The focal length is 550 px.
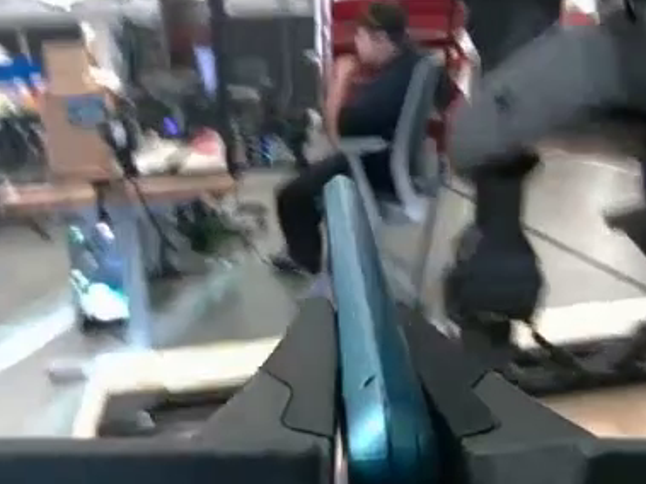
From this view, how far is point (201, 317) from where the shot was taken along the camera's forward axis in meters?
2.43

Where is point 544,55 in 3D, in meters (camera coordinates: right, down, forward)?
(0.044, -0.038, 0.111)

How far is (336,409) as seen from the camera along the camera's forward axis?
2.58 inches

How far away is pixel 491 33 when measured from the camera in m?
0.44

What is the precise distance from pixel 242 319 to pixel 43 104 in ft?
3.89

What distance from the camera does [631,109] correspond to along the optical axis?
0.11 m

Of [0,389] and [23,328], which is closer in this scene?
[0,389]

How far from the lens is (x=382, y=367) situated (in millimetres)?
74

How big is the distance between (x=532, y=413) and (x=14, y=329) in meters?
2.77

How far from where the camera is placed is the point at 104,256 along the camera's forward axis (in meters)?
2.37

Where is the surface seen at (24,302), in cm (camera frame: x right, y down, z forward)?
(-148.9, 30.1, 269.6)

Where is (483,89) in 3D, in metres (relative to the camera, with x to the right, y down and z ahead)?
(0.037, -0.036, 0.129)

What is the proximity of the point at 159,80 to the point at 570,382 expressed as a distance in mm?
2918

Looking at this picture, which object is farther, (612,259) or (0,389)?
(612,259)

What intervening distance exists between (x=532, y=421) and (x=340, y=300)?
0.04m

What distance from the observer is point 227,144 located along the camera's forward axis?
2074mm

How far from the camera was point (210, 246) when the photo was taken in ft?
10.31

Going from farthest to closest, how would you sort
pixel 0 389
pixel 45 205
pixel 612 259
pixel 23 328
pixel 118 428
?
1. pixel 612 259
2. pixel 23 328
3. pixel 0 389
4. pixel 45 205
5. pixel 118 428

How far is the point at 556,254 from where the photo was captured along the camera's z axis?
10.295 ft

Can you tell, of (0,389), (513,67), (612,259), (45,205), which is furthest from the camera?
(612,259)

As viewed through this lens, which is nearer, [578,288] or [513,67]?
[513,67]

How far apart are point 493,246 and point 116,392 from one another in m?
0.39

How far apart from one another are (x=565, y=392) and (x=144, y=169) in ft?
5.53
